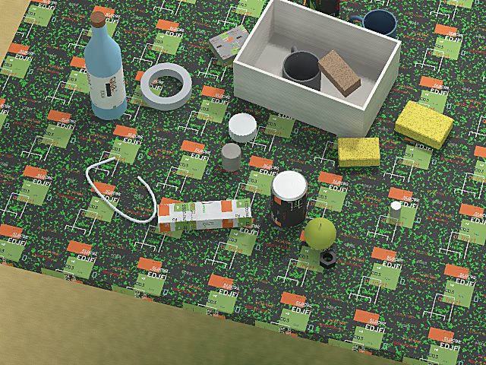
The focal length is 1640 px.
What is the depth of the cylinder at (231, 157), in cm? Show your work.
Actual size ≈ 6.0 cm
Endpoints: (231, 143), (231, 171)
Size in pixels = 171 - 143 = 28 px
Depth = focal length * actual size / size in pixels = 1640 * 6.0 / 28 = 351.4 cm
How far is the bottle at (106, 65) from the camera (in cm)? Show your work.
Actual size ≈ 7.5 cm
Endpoints: (86, 68), (122, 63)
Size in pixels = sqrt((122 - 86)^2 + (68 - 63)^2) = 36 px
Depth = focal length * actual size / size in pixels = 1640 * 7.5 / 36 = 341.7 cm
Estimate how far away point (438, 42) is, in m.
3.62
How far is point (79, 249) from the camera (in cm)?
334.3
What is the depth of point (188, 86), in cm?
353.8
